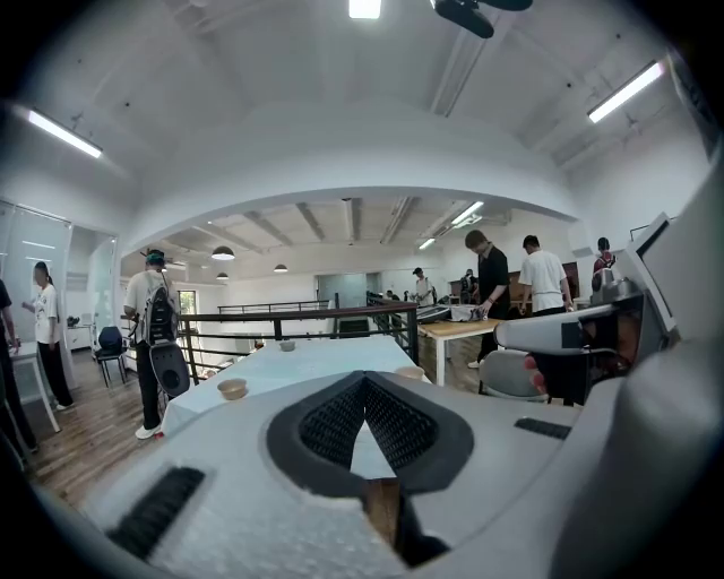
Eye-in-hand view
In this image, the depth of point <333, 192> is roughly 152.9 centimetres.
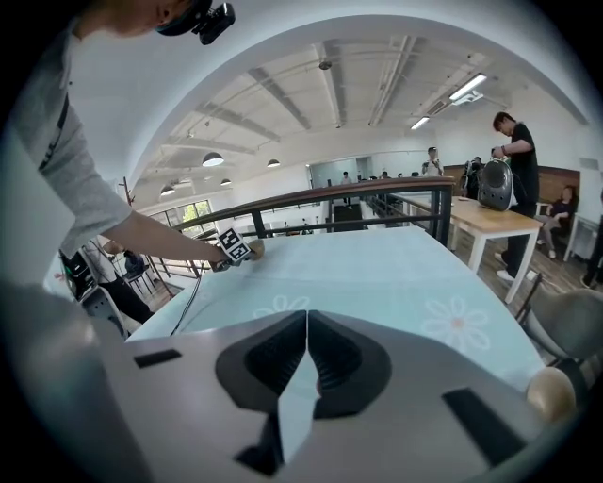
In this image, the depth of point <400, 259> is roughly 43.2 centimetres.
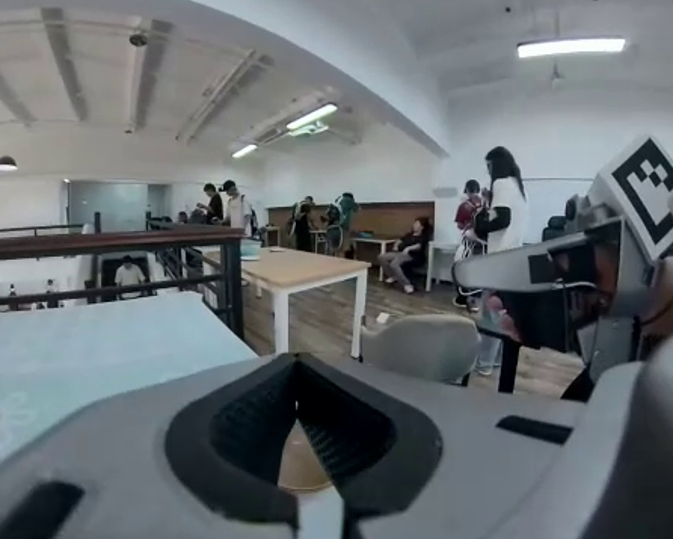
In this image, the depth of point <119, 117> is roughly 269.1 centimetres.
